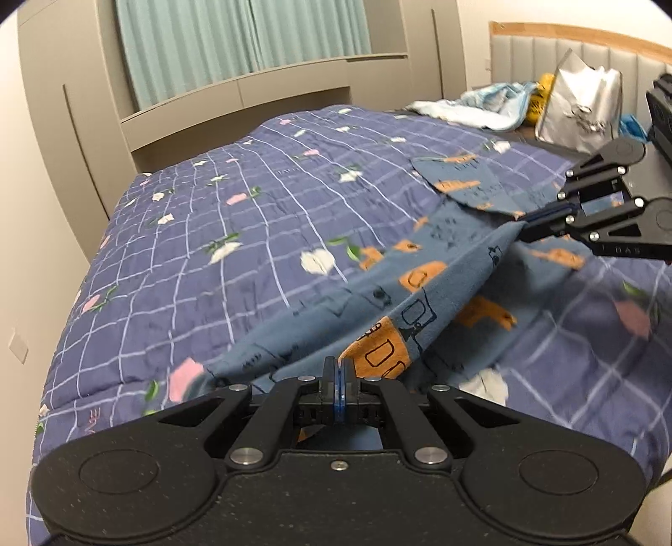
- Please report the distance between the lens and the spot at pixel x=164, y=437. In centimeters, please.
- Looks like 6.0 cm.
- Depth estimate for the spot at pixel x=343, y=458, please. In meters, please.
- Close to 0.060 m.
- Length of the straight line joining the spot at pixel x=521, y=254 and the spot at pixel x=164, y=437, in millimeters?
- Roughly 337 mm.
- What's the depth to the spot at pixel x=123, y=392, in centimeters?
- About 24.5 cm from the camera.
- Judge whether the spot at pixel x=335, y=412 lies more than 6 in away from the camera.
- no
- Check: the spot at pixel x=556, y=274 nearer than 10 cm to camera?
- no
